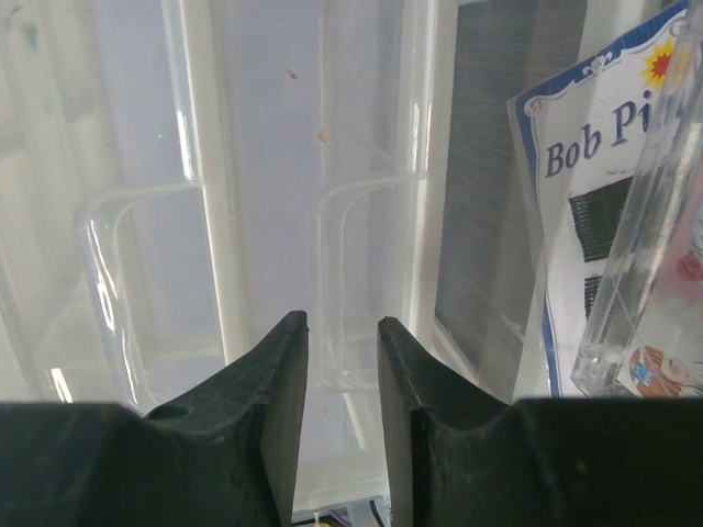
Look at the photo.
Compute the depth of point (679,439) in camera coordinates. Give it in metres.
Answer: About 0.032 m.
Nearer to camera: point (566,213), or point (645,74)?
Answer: Point (645,74).
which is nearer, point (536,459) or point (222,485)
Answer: Point (536,459).
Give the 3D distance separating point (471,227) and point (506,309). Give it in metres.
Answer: About 0.053 m.
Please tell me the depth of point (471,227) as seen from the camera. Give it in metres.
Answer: About 0.274 m.
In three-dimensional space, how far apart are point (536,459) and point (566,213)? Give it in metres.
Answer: About 0.168 m.
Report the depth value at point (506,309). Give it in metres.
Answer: About 0.247 m.
